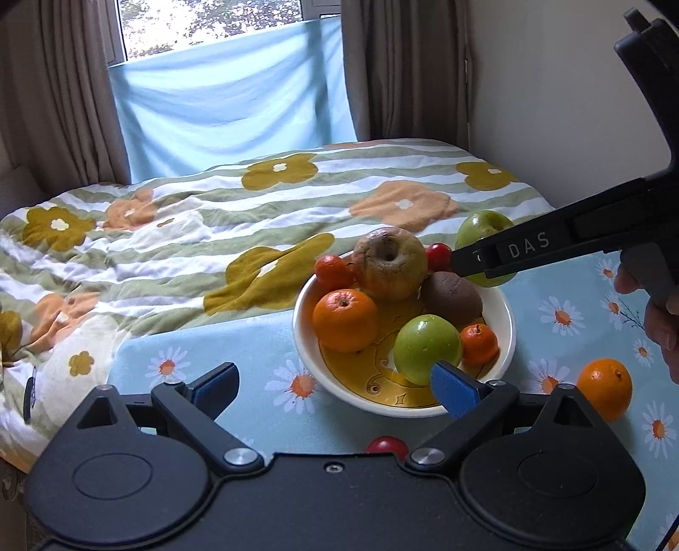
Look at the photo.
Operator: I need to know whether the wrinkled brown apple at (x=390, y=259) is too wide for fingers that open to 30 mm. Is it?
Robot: yes
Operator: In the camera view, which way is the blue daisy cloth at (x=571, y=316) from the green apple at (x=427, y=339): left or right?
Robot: right
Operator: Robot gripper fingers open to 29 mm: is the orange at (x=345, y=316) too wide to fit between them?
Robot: yes
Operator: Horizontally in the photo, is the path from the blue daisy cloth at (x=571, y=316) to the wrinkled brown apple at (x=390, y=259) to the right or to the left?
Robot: left
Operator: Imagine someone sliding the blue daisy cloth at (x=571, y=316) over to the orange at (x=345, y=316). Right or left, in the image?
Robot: left
